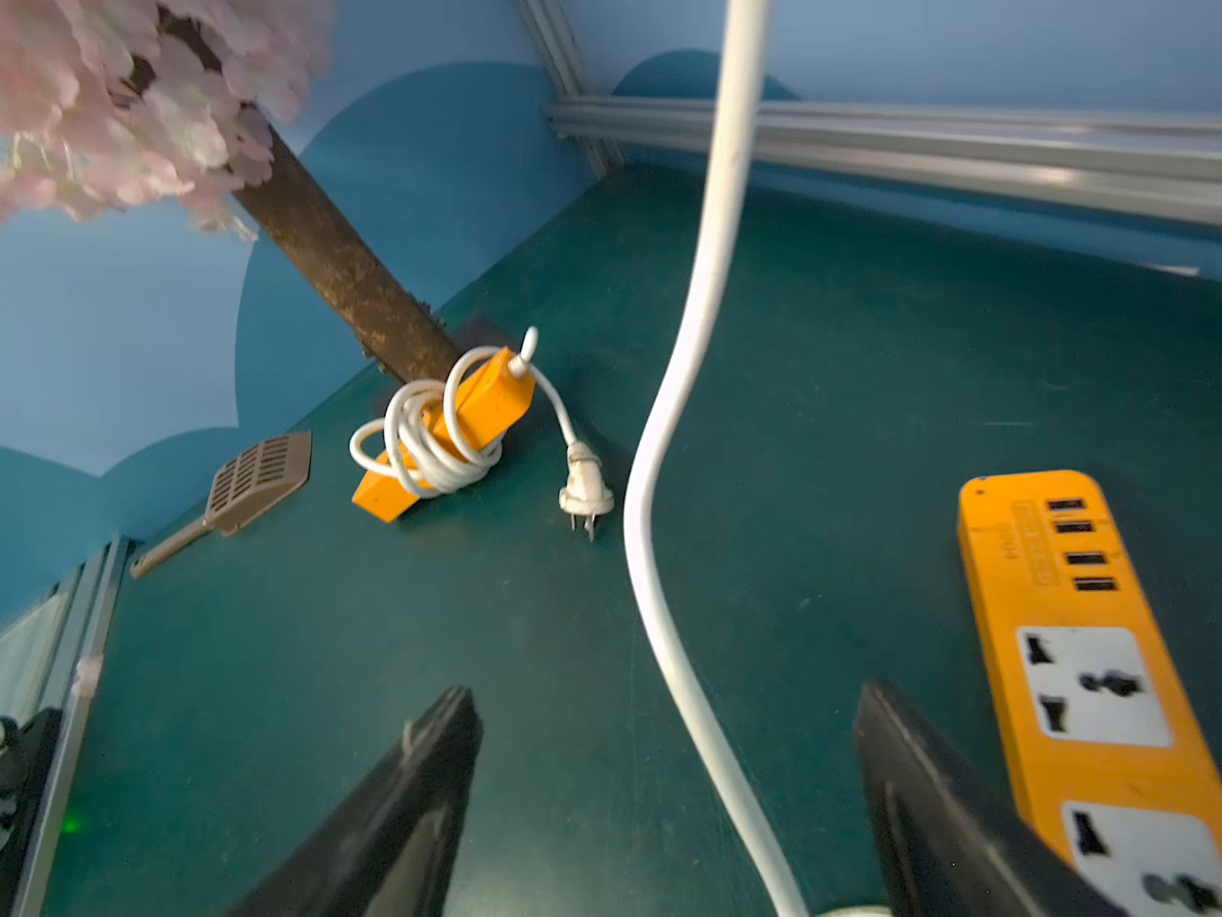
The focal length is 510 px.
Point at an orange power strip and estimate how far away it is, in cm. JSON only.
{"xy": [1116, 781], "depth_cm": 15.7}
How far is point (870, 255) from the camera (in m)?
0.407
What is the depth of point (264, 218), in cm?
37.9
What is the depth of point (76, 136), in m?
0.294
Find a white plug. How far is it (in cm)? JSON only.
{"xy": [587, 498], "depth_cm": 32.1}
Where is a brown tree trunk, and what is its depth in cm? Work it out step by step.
Pixel: (292, 208)
Opposite edges: (317, 290), (367, 247)
Span in pixels = √((367 − 317)² + (290 − 247)²) = 66 px
Actual span ≈ 5.2 cm
Distance = focal length × actual span ÷ span in pixels = 510 × 5.2 ÷ 66 = 40.2 cm
